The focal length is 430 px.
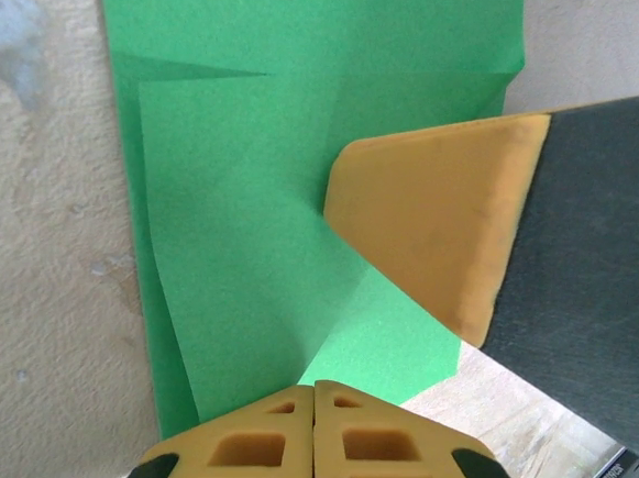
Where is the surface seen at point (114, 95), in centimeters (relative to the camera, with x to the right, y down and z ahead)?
(-3.0, -2.1, 6.3)

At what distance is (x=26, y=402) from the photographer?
0.07 metres

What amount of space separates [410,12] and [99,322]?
86 mm

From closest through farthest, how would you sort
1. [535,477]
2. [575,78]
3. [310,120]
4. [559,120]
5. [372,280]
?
[559,120]
[310,120]
[372,280]
[575,78]
[535,477]

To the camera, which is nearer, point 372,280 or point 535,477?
point 372,280

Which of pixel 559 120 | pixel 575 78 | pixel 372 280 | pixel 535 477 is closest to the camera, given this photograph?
pixel 559 120

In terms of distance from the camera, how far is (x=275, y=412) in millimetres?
76

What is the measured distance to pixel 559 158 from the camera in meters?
0.06

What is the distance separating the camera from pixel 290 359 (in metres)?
0.10

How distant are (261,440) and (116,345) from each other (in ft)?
0.10

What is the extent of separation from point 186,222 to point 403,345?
0.248 ft

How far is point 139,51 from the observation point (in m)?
0.06

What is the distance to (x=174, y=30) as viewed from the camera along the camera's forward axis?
6.4 cm

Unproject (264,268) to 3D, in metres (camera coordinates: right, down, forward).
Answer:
(-0.011, 0.006, 0.086)

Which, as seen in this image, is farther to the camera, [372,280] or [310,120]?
[372,280]

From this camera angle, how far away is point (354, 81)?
8.6cm

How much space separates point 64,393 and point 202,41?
2.51 inches

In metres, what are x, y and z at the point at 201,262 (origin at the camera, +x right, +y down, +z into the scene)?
(-0.021, 0.004, 0.078)

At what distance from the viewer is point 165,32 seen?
0.209 ft

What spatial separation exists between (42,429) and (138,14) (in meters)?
0.07

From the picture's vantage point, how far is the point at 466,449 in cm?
6.3

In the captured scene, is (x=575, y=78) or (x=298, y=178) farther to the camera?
(x=575, y=78)
